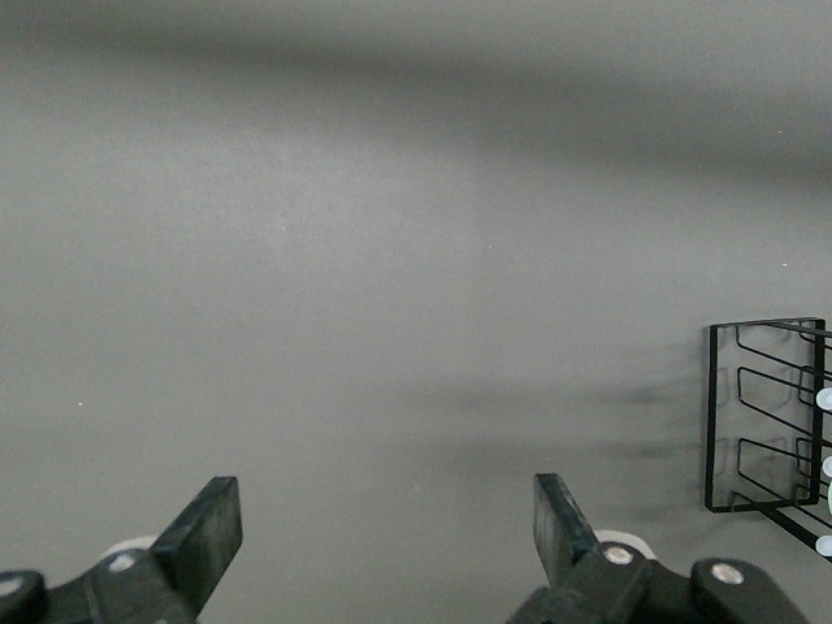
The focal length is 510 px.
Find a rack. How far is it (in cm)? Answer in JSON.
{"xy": [767, 445], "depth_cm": 59.6}
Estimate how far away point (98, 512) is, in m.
0.576
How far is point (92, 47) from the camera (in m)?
0.528
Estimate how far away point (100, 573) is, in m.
0.103
